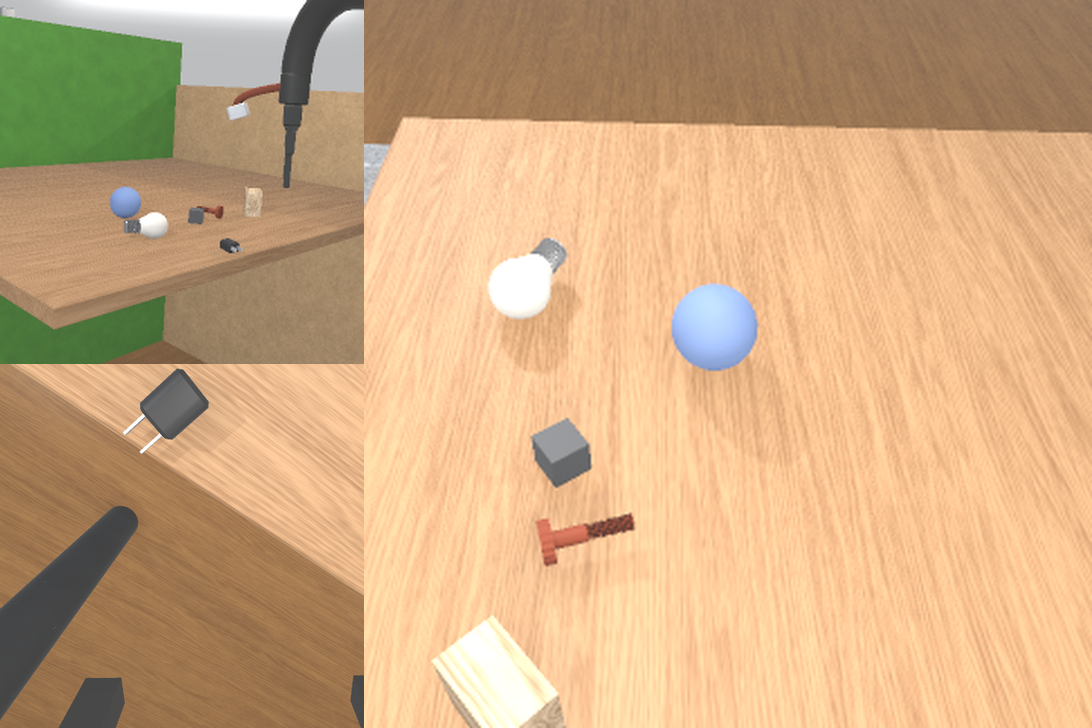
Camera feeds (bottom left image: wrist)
**Is the gripper lined up with the plug @ (171, 406) to within 4 cm?
A: Yes
B: No**
B

**If we only count the gripper's forward direction, how far is the plug @ (171, 406) from the fingertips?
A: 7.4 cm
B: 5.2 cm
C: 10.5 cm
D: 3.6 cm**
C

